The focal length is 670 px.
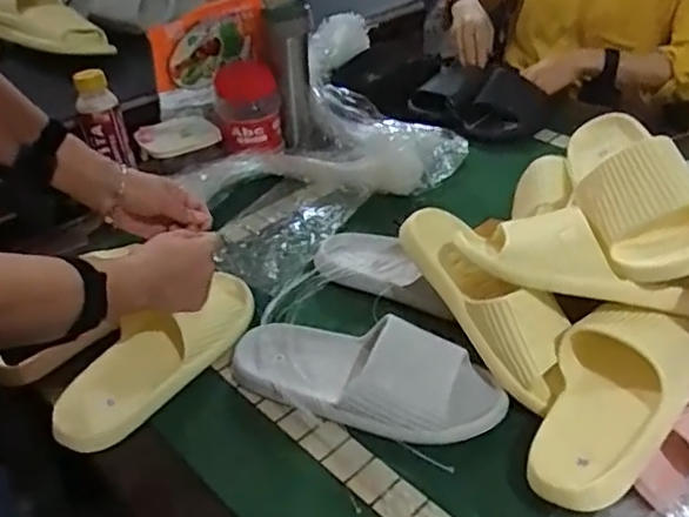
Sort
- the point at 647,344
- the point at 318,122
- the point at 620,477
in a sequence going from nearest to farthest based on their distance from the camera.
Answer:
the point at 620,477
the point at 647,344
the point at 318,122

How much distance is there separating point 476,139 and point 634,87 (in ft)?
0.990

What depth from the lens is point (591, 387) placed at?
588mm

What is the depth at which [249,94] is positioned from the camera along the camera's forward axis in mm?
1010

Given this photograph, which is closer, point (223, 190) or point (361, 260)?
point (361, 260)

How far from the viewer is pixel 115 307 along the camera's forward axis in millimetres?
625

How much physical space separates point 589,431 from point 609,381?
0.054 meters

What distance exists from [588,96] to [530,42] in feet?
0.515

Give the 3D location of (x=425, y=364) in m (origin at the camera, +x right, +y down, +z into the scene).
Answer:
(0.073, 0.097, 0.610)

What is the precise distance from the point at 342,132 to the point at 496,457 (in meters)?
0.576

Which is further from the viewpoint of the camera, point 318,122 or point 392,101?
point 392,101

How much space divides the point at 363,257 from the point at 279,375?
21.0 cm

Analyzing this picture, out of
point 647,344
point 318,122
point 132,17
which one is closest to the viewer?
point 647,344

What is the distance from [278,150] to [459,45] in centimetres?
39.5

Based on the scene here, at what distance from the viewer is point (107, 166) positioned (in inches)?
27.07

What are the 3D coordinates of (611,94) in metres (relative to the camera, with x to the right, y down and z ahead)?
(0.450, -0.276, 1.129)

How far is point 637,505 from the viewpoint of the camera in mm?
528

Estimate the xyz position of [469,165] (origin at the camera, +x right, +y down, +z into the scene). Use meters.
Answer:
(0.185, -0.138, 0.989)

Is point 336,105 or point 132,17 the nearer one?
point 336,105

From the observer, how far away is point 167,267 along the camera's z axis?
62.5cm

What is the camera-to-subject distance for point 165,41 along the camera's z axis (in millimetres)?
930

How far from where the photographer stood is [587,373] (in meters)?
0.596

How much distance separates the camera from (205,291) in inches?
25.67
